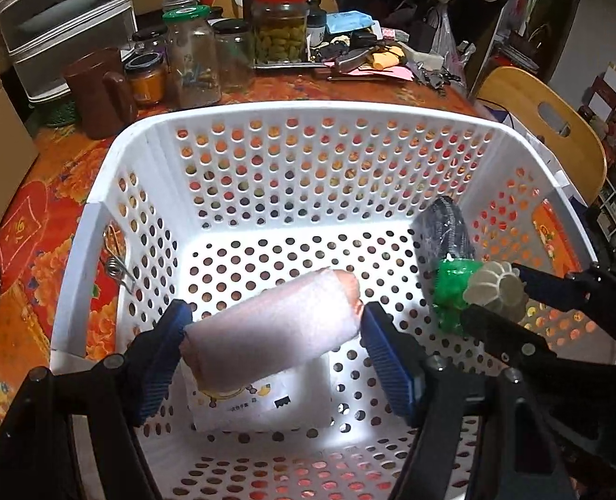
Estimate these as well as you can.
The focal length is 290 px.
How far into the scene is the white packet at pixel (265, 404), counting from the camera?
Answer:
Its depth is about 15.4 centimetres.
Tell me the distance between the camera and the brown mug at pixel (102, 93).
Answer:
Roughly 24.7 centimetres.
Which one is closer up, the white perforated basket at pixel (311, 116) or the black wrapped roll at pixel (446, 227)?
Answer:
The white perforated basket is in front.
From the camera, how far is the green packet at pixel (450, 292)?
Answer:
Roughly 19.5 centimetres from the viewpoint.
